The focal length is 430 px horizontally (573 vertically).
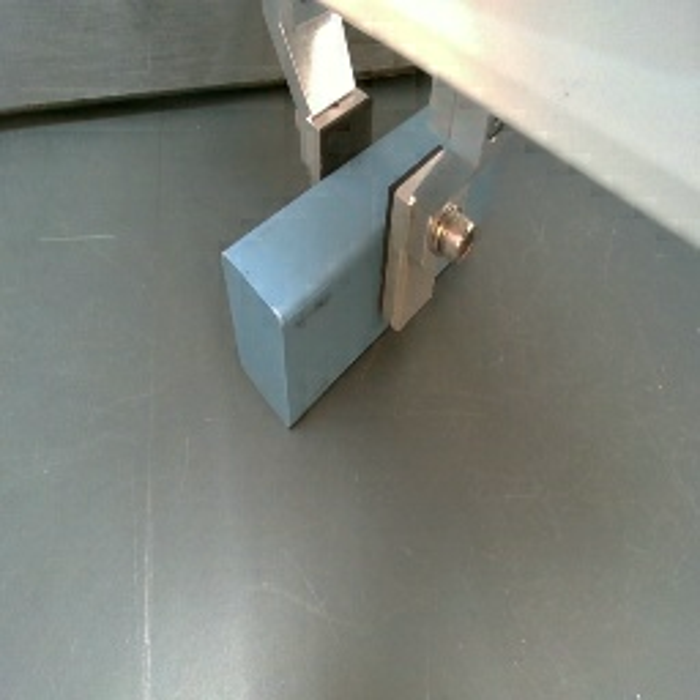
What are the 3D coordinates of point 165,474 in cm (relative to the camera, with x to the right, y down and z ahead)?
(-5.3, 2.7, 12.7)

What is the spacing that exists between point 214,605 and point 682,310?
186 millimetres

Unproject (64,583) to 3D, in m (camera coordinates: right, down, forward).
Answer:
(-0.073, 0.046, 0.112)

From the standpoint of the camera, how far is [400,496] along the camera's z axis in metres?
0.127

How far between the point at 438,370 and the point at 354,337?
0.101 ft

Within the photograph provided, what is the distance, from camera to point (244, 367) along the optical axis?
14.4 centimetres

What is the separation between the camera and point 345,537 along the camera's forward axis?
0.121 m

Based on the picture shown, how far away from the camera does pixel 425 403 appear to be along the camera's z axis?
0.466 ft

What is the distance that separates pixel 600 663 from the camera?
0.108 m

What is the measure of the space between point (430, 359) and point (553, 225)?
0.084 metres

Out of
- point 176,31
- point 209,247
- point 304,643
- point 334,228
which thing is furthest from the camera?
point 176,31

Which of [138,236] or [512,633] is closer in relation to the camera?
[512,633]

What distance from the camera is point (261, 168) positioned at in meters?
0.199

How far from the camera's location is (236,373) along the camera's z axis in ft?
0.476

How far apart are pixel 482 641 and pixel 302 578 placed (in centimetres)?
4.8

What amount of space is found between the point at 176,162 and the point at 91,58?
2.36 inches

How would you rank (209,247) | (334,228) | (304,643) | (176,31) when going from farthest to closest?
(176,31) → (209,247) → (334,228) → (304,643)

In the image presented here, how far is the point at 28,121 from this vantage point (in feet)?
0.688

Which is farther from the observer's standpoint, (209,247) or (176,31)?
(176,31)

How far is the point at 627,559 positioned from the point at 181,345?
14.7cm

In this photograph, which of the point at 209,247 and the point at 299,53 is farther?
the point at 209,247

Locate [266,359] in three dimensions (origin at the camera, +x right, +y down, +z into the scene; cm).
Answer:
(-2.3, 0.1, 13.2)

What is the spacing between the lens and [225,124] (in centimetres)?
21.5
